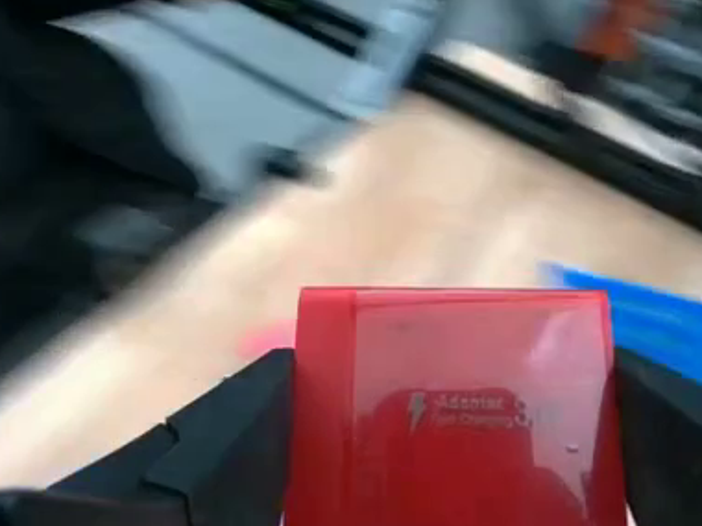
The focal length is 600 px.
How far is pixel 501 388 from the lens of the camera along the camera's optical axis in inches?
3.73

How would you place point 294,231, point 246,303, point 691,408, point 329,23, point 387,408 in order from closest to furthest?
point 691,408 < point 387,408 < point 246,303 < point 294,231 < point 329,23

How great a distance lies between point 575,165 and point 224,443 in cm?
67.3

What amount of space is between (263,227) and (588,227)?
1.079 feet

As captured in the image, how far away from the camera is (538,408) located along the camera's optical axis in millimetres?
93

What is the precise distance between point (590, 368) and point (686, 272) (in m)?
0.567

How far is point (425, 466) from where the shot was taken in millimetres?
93

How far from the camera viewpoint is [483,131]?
696 millimetres

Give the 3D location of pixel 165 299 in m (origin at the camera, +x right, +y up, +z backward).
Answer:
(-0.133, -0.027, -0.441)

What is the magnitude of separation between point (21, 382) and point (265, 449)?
0.355m

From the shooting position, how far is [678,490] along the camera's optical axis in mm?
76

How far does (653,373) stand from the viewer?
0.294 feet

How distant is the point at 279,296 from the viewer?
1.519 feet

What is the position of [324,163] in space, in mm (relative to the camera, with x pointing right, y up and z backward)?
(-25, 98, -593)

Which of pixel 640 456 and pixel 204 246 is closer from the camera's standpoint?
pixel 640 456

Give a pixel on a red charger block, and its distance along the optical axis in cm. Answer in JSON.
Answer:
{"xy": [446, 419], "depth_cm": 9.4}

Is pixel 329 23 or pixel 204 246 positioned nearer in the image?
pixel 204 246

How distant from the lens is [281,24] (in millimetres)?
809
